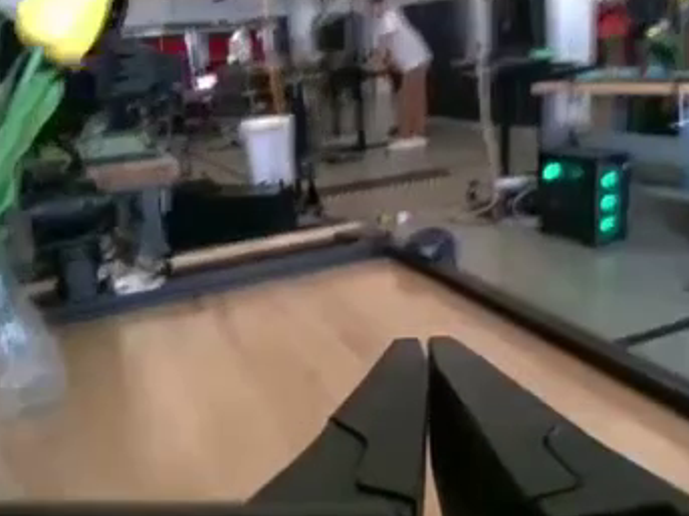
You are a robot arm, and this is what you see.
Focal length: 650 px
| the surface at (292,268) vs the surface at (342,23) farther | surface at (342,23) |
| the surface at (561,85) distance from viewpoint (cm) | 365 |
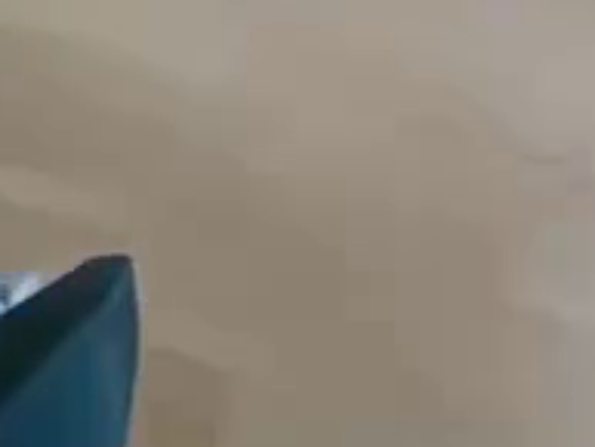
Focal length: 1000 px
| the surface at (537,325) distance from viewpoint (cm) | 33 |
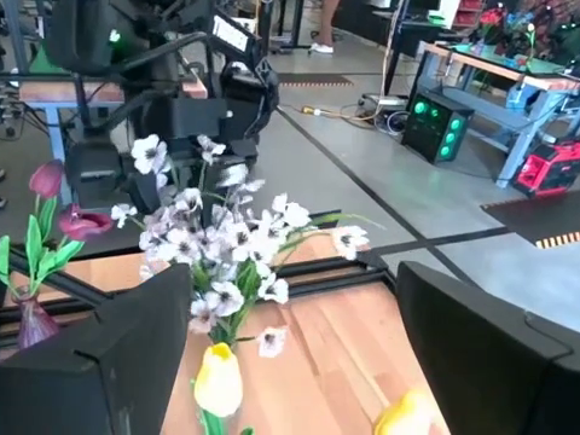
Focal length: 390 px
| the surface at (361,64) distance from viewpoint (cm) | 565 |
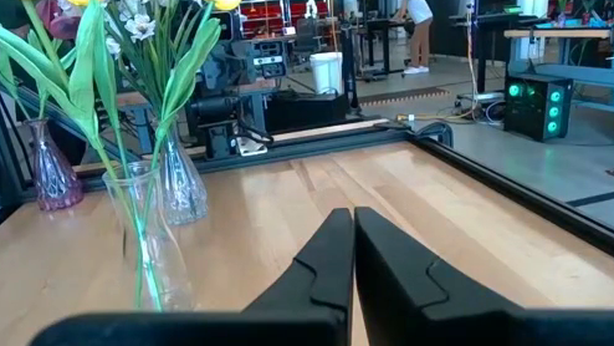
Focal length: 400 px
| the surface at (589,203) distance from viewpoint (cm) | 218 |
